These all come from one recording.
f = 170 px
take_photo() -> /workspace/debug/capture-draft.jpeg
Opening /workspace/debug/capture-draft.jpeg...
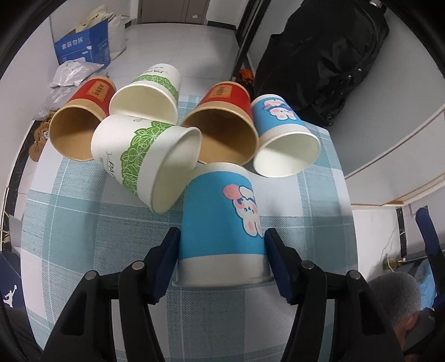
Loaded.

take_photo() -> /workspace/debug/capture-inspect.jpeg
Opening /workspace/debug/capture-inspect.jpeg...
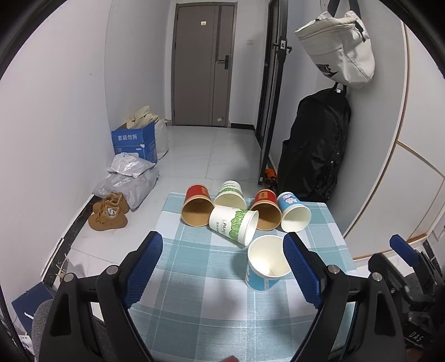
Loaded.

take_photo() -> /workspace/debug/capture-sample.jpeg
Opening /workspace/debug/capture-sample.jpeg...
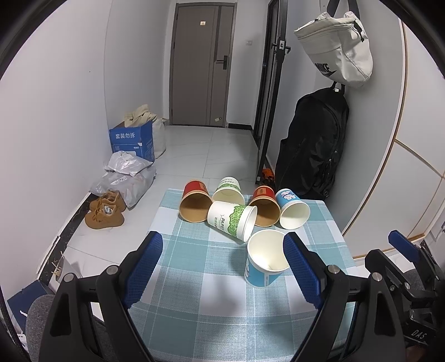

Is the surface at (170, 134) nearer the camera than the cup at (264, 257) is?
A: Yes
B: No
B
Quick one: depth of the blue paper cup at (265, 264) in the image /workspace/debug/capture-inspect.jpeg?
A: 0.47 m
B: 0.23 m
B
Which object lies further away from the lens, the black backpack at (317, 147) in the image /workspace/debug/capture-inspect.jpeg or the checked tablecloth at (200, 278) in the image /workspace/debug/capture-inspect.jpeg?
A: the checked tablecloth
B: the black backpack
B
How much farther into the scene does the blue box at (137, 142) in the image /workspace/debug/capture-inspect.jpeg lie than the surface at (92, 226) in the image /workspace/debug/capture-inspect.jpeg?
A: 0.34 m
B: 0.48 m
A
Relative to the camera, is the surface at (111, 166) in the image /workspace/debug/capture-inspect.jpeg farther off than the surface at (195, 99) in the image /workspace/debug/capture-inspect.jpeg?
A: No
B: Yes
A
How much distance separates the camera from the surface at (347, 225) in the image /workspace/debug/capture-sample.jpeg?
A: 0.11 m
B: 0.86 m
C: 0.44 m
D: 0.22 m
C
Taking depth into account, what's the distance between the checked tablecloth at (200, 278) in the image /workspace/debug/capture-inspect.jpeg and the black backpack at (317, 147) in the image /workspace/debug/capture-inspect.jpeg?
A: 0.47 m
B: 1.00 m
A
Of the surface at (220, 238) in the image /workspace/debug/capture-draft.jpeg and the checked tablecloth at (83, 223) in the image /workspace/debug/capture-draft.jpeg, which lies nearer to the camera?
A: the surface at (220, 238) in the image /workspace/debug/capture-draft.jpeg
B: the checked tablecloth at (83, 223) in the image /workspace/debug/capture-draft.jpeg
A
